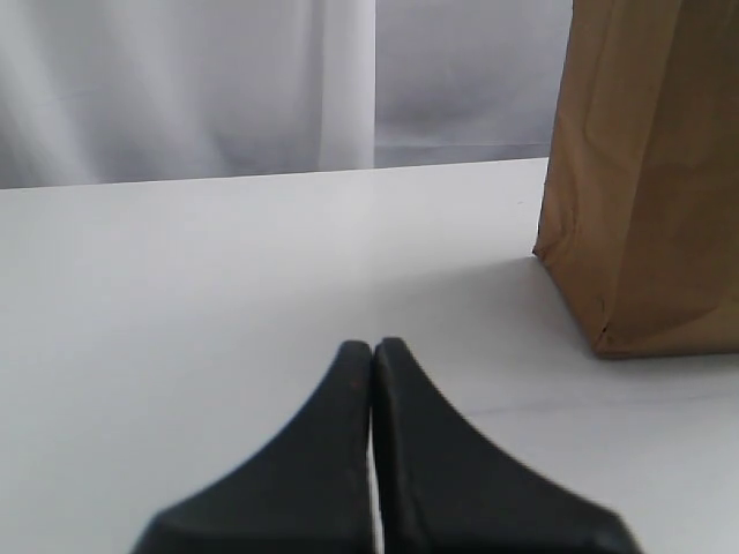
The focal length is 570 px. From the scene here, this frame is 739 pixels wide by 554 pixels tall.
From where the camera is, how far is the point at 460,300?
0.44m

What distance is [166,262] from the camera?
0.50 m

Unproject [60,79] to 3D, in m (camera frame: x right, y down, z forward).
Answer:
(-0.339, -0.190, 0.634)

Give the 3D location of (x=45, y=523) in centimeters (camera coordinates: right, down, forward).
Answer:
(-16.6, 14.1, 29.7)

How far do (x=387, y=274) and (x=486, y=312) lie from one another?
91 mm

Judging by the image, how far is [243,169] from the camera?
717 mm

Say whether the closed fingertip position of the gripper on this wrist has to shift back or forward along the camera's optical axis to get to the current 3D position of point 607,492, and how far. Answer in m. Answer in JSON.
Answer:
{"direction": "forward", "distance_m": 0.180}

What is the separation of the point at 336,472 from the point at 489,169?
59.5cm

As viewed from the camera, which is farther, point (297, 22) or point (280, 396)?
point (297, 22)

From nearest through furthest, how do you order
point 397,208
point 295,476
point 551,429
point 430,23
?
point 295,476
point 551,429
point 397,208
point 430,23

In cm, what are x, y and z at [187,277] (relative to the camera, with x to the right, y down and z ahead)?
(-15.2, 2.2, 48.2)

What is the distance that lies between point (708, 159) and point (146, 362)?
14.52 inches

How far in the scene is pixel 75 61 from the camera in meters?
0.63

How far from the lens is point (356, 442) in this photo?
3.07 inches

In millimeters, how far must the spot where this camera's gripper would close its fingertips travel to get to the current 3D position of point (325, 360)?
270

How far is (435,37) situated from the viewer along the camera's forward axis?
0.67 metres

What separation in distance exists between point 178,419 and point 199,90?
16.87 inches

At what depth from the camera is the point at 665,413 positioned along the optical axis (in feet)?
1.12

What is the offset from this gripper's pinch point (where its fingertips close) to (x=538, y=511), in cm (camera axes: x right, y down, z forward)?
(1.6, -0.6, -6.2)

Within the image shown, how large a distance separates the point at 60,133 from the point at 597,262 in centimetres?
60.0

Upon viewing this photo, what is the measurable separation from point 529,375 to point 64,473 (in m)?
0.28

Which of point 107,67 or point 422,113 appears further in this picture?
point 422,113

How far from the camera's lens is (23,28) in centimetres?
59.8

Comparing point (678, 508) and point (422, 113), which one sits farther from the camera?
point (422, 113)

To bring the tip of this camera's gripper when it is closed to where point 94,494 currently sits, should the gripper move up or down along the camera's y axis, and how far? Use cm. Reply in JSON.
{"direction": "down", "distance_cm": 9.9}

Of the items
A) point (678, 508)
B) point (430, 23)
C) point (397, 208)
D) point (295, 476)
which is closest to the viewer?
point (295, 476)

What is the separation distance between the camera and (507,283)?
0.46m
